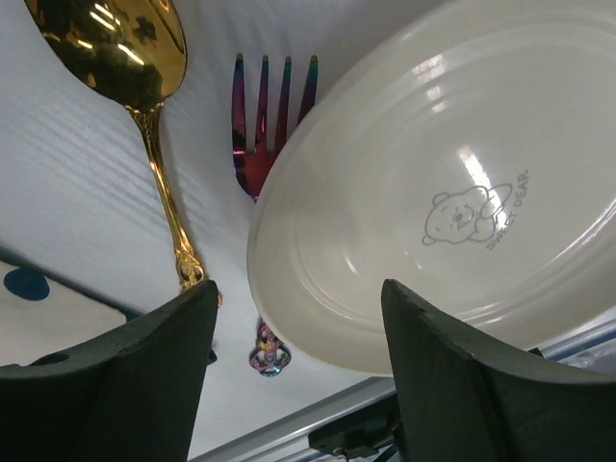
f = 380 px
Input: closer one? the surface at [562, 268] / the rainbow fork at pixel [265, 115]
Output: the rainbow fork at pixel [265, 115]
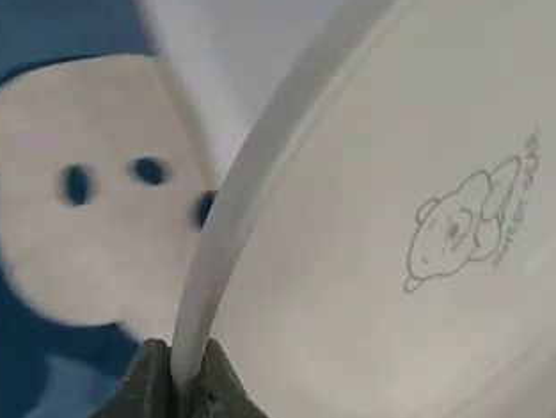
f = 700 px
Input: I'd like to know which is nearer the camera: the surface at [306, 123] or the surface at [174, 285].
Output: the surface at [306, 123]
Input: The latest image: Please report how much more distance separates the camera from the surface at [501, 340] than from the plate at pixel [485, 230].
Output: 2.9 cm
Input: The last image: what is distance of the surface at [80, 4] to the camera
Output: 26.1 cm
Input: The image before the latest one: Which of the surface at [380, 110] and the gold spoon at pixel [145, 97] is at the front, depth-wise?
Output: the gold spoon at pixel [145, 97]
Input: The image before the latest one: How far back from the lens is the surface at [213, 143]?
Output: 12.9 cm
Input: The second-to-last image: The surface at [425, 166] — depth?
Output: 14.8 cm
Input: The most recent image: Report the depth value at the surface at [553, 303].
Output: 22.1 cm
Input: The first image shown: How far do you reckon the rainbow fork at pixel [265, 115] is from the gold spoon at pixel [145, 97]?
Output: 3.7 cm
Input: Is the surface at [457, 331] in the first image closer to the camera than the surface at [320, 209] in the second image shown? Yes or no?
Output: yes
